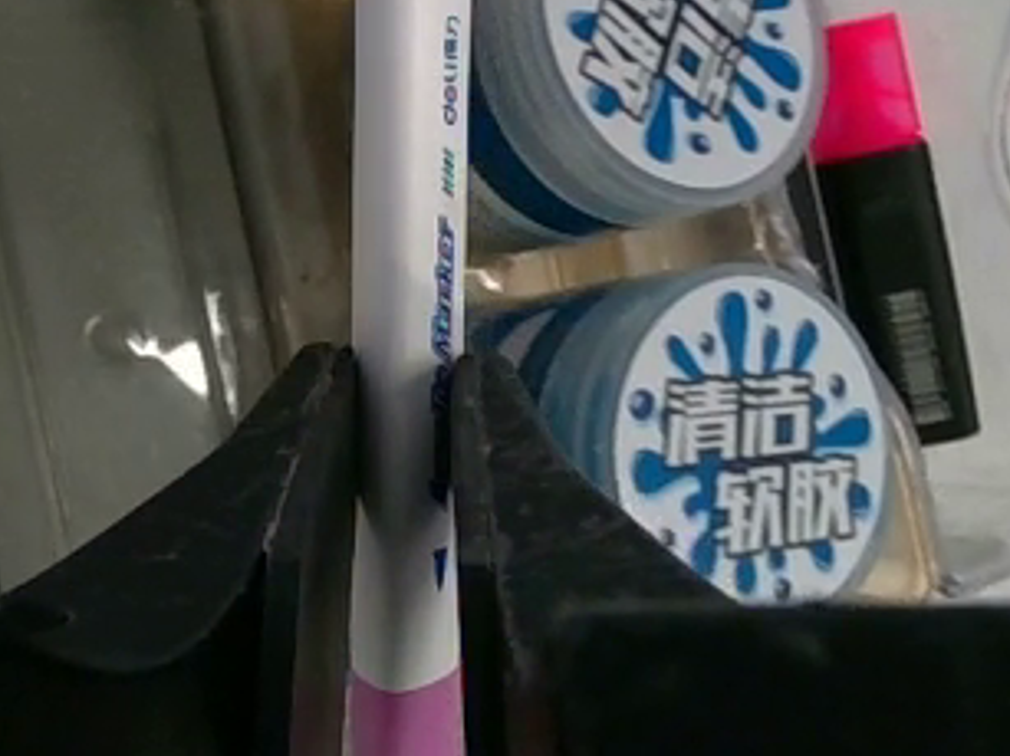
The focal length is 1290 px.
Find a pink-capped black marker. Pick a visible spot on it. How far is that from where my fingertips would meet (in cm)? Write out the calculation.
Where the fingertips would meet: at (405, 376), depth ≈ 14.9 cm
Pink-capped black marker: at (876, 175), depth ≈ 31.1 cm
Forward = object depth − fingertip depth = 31.1 − 14.9 = 16.2 cm
Right of the fingertips ≈ 10.8 cm
Down from the fingertips ≈ -3.1 cm
Total distance = √(forward² + right² + down²) = √(16.2² + 10.8² + (-3.1)²) = 19.7 cm
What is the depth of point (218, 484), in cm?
10.0
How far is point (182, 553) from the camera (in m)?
0.086
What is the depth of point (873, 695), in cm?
3.3
